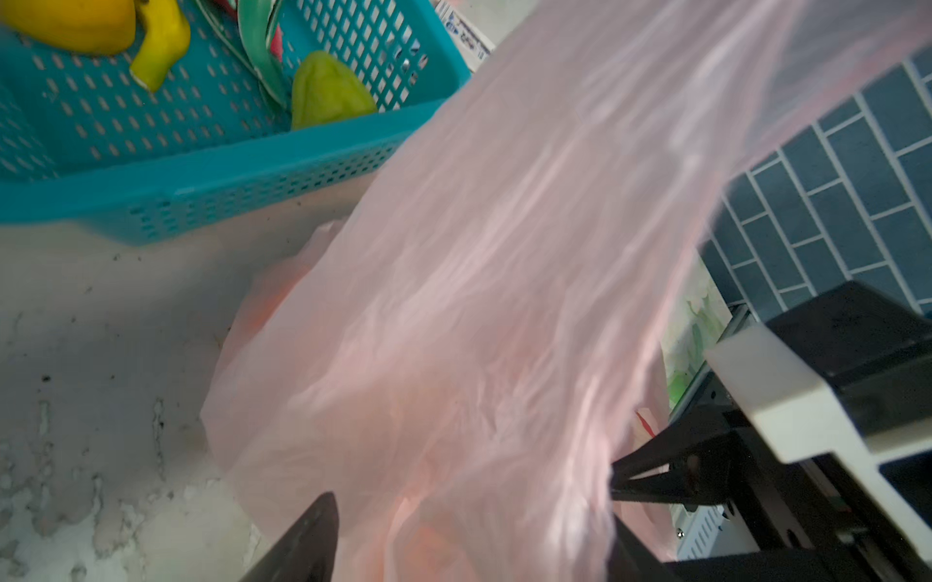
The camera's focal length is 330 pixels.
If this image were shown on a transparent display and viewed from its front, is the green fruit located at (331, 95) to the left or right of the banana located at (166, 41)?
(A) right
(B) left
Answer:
(A) right
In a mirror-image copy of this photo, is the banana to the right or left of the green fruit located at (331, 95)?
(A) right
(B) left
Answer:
(A) right
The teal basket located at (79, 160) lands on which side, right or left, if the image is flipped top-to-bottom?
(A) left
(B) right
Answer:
(A) left
